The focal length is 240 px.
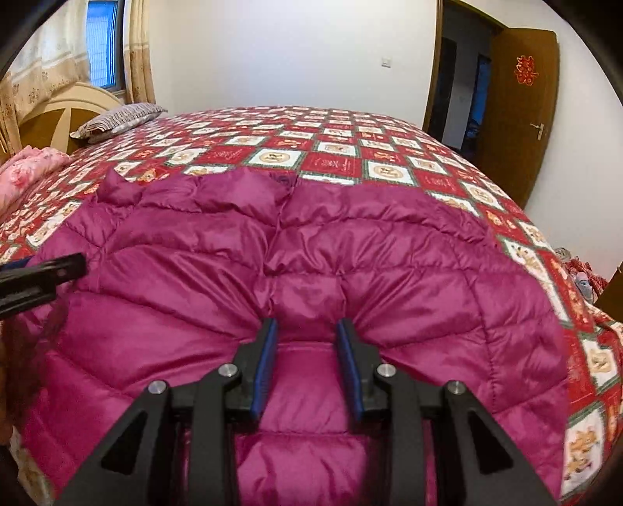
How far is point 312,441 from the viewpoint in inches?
3.01

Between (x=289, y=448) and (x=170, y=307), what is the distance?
0.307ft

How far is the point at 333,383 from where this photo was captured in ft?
0.312

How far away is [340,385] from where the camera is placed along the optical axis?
0.308ft

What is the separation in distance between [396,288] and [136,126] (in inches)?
62.66

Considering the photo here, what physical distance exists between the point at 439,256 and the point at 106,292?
225 millimetres

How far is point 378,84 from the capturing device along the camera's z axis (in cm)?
158.3

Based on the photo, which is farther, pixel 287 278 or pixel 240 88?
pixel 240 88

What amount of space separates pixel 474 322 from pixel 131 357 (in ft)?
0.626

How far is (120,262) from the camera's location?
0.128 meters

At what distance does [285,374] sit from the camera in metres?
0.100

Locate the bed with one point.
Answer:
(351,156)

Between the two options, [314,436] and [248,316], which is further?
[248,316]

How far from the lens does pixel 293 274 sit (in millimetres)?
139

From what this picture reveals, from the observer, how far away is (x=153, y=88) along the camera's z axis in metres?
1.241

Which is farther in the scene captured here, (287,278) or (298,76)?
(298,76)

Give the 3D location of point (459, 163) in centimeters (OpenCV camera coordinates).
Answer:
(42.2, -28.3, 52.5)

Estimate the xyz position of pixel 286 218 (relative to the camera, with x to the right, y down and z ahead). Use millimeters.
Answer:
(-15, -33, 165)
